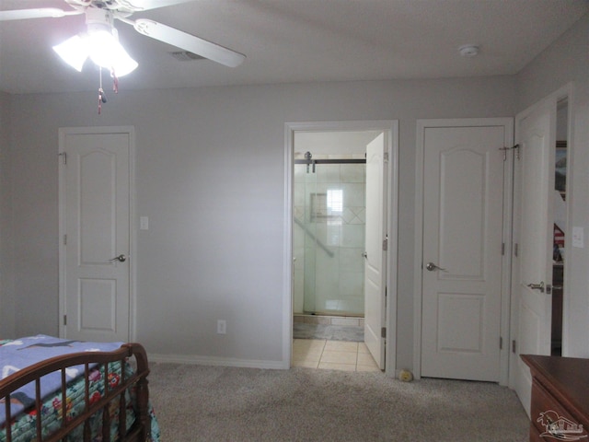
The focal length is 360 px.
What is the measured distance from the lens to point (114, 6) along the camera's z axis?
135cm

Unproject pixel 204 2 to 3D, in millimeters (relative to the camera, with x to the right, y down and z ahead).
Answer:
(-446, -1087, 1780)

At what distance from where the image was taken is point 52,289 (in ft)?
10.8

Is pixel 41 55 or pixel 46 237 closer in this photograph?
pixel 41 55

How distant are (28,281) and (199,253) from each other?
1685 mm

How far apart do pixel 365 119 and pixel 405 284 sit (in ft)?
4.49

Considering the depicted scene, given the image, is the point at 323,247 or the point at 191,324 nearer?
the point at 191,324

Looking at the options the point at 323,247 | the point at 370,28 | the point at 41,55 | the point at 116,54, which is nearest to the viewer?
the point at 116,54

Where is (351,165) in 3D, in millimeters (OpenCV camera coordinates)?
(707, -695, 4469)

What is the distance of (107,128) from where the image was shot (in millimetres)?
3174

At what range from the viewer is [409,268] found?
113 inches

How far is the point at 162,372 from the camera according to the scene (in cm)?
296

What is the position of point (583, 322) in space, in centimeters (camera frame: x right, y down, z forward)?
(143, 50, 177)

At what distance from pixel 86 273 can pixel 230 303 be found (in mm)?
1375

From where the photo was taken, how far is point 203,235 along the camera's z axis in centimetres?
310

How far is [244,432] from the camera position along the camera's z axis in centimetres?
218

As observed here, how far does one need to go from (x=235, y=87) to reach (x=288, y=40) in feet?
3.15

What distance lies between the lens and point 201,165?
10.1 feet

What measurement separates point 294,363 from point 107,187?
228cm

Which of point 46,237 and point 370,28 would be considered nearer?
point 370,28

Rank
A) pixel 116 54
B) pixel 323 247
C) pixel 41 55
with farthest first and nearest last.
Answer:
1. pixel 323 247
2. pixel 41 55
3. pixel 116 54

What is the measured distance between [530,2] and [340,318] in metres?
3.49

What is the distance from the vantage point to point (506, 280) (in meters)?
2.72
